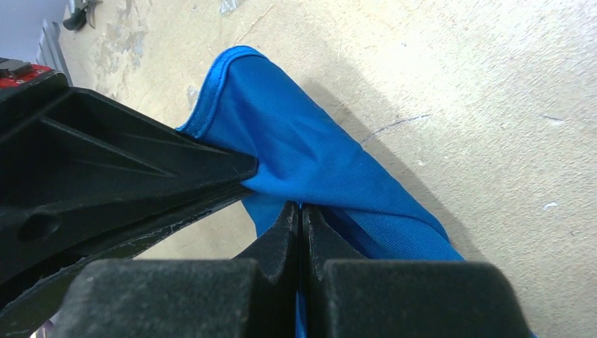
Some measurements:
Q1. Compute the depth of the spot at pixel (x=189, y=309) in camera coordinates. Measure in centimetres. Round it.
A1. approximately 3 centimetres

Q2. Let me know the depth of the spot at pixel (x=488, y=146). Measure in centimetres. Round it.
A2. approximately 11 centimetres

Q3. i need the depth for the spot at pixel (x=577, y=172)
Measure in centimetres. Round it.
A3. approximately 10 centimetres

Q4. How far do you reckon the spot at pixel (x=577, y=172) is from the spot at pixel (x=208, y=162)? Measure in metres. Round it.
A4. approximately 0.13 metres

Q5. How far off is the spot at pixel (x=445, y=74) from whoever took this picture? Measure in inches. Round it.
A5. approximately 5 inches

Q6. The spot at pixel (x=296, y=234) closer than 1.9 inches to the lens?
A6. nope

